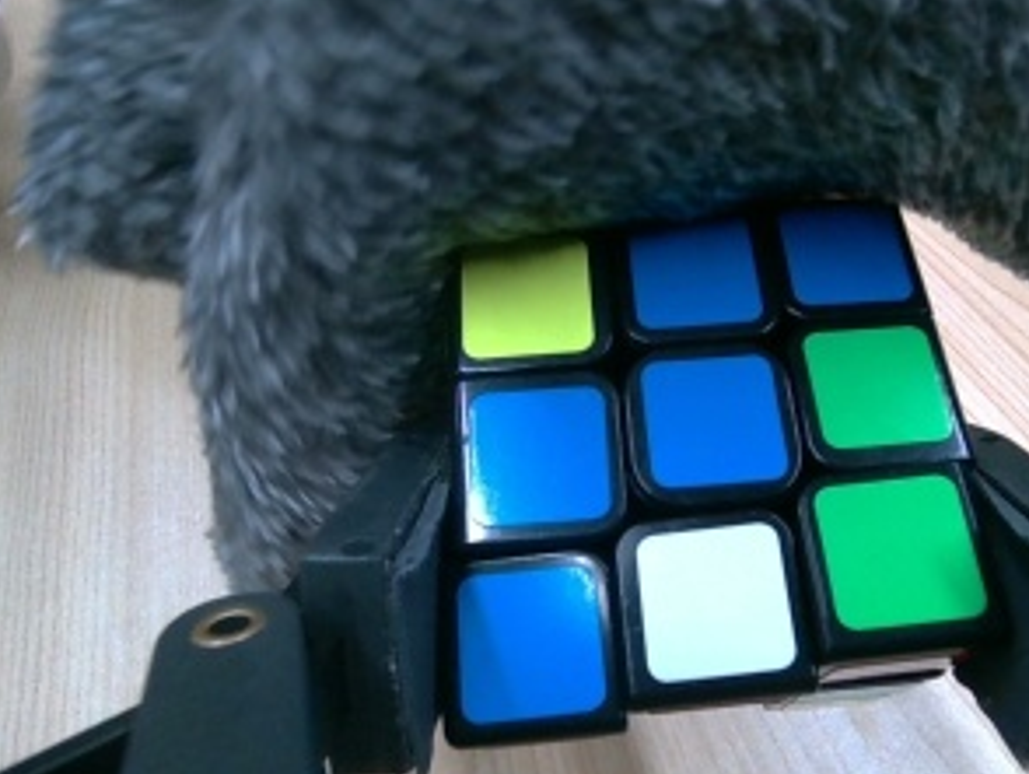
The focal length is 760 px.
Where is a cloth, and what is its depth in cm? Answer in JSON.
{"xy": [586, 113], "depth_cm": 8.8}
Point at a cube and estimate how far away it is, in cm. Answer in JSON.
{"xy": [708, 467], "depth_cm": 8.0}
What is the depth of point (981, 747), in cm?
17.5
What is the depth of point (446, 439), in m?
0.088
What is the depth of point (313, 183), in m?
0.090
